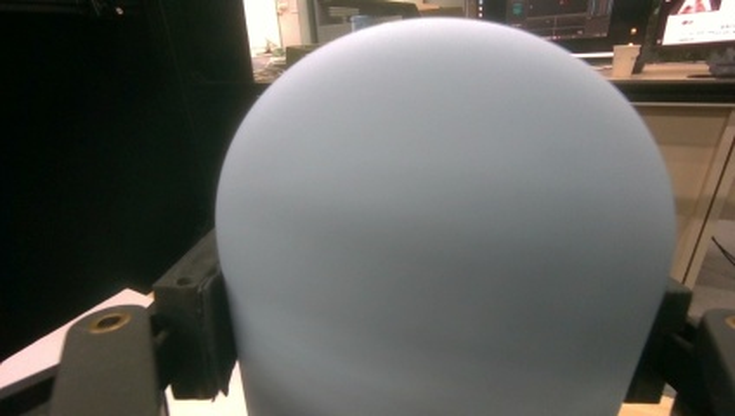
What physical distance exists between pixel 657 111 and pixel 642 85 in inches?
21.83

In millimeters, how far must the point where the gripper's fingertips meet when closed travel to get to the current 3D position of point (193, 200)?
1395

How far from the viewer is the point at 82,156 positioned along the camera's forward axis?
1054 mm

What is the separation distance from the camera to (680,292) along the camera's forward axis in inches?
2.64

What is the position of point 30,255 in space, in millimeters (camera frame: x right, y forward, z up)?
(-896, 996, -127)

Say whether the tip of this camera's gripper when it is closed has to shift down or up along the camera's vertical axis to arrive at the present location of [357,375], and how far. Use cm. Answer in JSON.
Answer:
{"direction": "down", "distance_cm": 2.2}

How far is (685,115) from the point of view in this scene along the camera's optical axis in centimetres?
114.5

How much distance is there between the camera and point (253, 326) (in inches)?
2.84

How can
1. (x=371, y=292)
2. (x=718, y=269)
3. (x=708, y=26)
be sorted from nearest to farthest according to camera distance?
1. (x=371, y=292)
2. (x=708, y=26)
3. (x=718, y=269)

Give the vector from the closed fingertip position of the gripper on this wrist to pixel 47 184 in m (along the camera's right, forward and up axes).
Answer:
(-0.863, 0.889, 0.069)

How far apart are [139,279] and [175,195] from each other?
0.31 meters

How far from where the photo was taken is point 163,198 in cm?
127.0

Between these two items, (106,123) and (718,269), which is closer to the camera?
(106,123)

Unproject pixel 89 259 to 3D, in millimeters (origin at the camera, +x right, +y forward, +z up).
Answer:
(-826, 1113, -152)

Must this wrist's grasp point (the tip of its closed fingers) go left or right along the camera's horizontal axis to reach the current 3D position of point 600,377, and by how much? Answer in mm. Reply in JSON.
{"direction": "right", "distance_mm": 32}

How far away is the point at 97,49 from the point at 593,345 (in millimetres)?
1336

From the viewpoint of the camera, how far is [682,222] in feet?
4.23

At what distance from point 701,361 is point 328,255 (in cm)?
6.4

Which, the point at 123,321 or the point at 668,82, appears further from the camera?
the point at 668,82

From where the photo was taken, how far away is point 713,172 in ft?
3.81

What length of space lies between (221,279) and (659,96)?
941 mm

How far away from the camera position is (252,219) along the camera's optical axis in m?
0.07

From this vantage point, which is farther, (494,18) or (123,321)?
(494,18)

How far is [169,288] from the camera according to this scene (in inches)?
2.72

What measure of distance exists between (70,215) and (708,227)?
198.1cm

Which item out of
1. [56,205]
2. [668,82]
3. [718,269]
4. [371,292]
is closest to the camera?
[371,292]

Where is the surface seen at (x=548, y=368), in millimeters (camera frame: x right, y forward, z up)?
(30, 62, -27)
